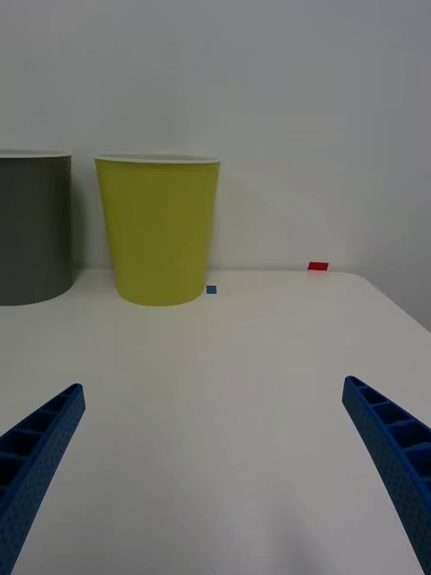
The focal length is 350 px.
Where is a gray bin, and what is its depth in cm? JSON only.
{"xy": [32, 229], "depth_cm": 52.4}
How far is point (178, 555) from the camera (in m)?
0.239
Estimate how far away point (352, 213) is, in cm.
73.0
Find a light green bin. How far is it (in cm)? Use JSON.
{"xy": [161, 229], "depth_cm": 52.4}
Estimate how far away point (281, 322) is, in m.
0.555
